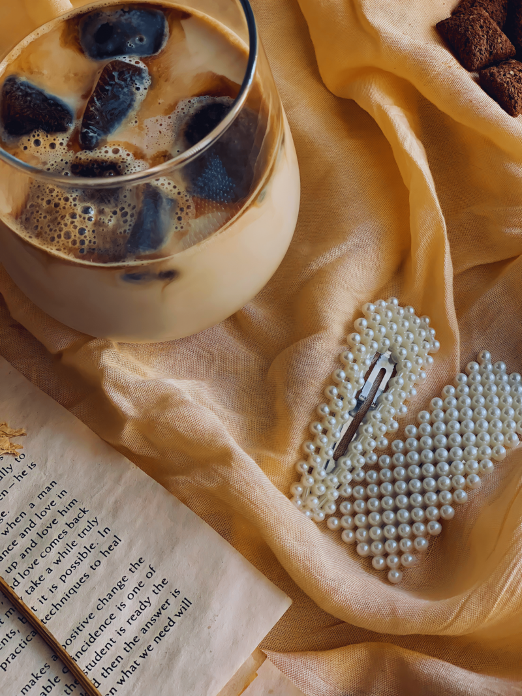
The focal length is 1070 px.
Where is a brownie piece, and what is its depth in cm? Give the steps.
Pixel: (476, 39)
Opposite edges: (442, 19), (512, 57)
Span in pixels = √((512 - 442)² + (57 - 19)²) = 80 px
Physical span ≈ 2.5 cm
Distance from the camera = focal length · physical span / span in pixels = 1070 · 2.5 / 80 = 33.4 cm
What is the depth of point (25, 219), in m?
0.275
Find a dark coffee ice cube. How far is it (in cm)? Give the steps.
Pixel: (223, 154)
Opposite edges: (222, 203), (223, 104)
Span in pixels = √((223 - 222)² + (203 - 104)²) = 99 px
Physical span ≈ 2.5 cm
Distance from the camera = focal length · physical span / span in pixels = 1070 · 2.5 / 99 = 27.0 cm
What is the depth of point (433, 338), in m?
0.339
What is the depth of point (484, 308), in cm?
34.2
